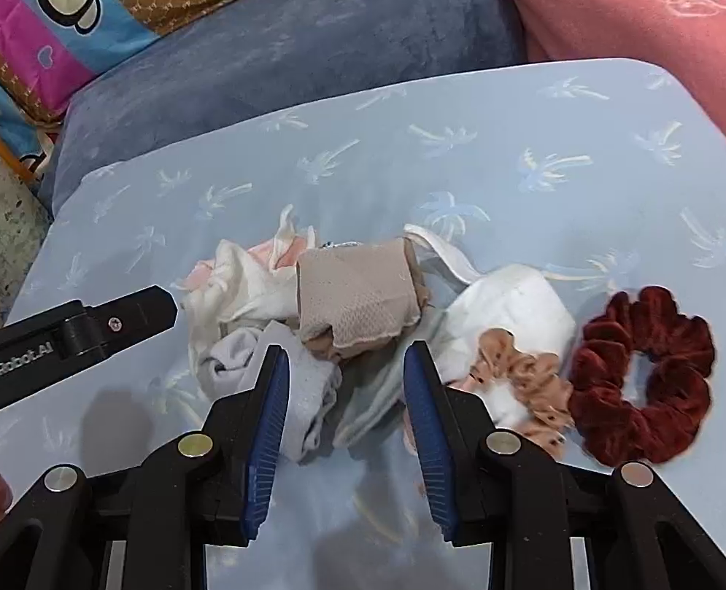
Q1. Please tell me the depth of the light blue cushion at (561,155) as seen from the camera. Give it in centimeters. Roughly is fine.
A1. 27 cm.

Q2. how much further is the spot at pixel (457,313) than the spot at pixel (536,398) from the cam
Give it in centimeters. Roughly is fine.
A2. 3 cm.

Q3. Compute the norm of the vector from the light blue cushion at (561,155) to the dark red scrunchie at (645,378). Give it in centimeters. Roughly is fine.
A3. 16 cm.

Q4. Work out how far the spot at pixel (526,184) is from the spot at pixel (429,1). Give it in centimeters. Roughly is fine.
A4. 40 cm.

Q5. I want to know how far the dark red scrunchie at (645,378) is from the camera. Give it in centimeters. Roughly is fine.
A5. 19 cm.

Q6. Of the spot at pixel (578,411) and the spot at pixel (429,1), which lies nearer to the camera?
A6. The spot at pixel (578,411).

